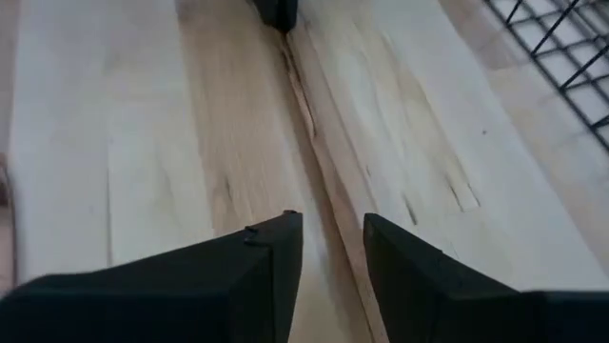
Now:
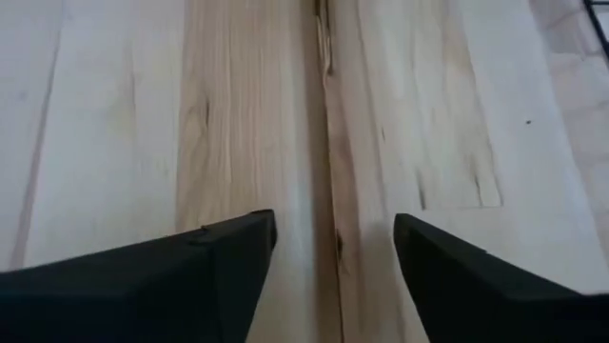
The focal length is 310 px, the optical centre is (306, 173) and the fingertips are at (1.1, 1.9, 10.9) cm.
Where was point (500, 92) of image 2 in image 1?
[455, 114]
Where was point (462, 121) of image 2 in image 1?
[430, 145]
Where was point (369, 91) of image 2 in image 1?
[349, 139]
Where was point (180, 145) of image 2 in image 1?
[213, 220]
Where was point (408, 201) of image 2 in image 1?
[402, 221]
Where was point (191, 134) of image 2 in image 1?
[220, 210]
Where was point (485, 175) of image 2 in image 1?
[459, 184]
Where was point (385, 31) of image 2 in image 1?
[350, 86]
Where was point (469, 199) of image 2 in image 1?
[451, 207]
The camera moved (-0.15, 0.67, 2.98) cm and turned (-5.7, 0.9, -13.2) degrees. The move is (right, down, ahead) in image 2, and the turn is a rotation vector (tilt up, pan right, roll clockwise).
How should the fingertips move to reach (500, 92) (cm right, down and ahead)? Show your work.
Match in image 1: (455, 114)
Lens distortion: small
With the camera's turn undone = (455, 114) rotated by (5.7, -0.9, 13.2) degrees = (465, 118)
Shift in x = 465 - 500 = -35 px
Pixels from centre = 465 - 306 = 159 px
Depth = (focal length * move right - pixels from centre * move ahead) / shift = (310 * (-0.15) - 159 * 2.98) / (-35) = (-46.5 - 473.82) / (-35) = -520.32 / (-35) = 14.9 cm
Right of the camera: about 9.5 cm
Down from the camera: about -3.9 cm
From the fingertips = (right, down, depth) - fingertips = (9.5, -3.9, 14.9) - (1.1, 1.9, 10.9) = (8.4, -5.8, 4.0) cm
Between the fingers? no
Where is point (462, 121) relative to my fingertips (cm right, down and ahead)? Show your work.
Match in image 1: (430, 145)
Lens distortion: small
With the camera's turn undone = (430, 145) rotated by (5.7, -0.9, 13.2) degrees = (432, 143)
Shift in x = 432 - 462 = -30 px
Pixels from centre = 432 - 306 = 126 px
Depth = (focal length * move right - pixels from centre * move ahead) / shift = (310 * (-0.15) - 126 * 2.98) / (-30) = (-46.5 - 375.48) / (-30) = -421.98 / (-30) = 14.1 cm
Right of the camera = (x - centre x) * depth / focal length = (462 - 306) * 14.1 / 310 = 7.1 cm
Down from the camera = (y - centre y) * depth / focal length = (121 - 173) * 14.1 / 310 = -2.4 cm
From the fingertips = (right, down, depth) - fingertips = (7.1, -2.4, 14.1) - (1.1, 1.9, 10.9) = (6.0, -4.3, 3.2) cm
Between the fingers? no
